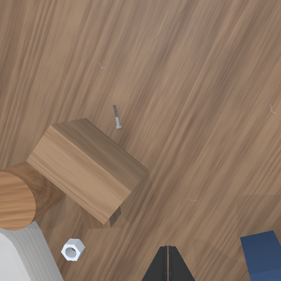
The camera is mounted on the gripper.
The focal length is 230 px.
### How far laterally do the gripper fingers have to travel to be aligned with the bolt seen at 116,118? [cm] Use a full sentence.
Measured left/right from the fingertips, the bolt seen at 116,118 sits 4.7 centimeters left.

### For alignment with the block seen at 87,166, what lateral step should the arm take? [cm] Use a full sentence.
The sideways correction needed to align the end effector with the block seen at 87,166 is 6.1 centimeters left.

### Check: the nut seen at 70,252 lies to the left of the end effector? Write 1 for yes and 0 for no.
1

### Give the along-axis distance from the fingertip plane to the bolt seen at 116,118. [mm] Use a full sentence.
The approach depth from the fingertips to the bolt seen at 116,118 is about 85 millimeters.

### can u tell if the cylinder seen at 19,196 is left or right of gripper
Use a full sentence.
Measured against the claw, the cylinder seen at 19,196 lies left.

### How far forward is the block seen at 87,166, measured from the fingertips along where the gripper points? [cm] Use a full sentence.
The remaining forward travel before the fingers are even with the block seen at 87,166 is 4.1 centimeters.

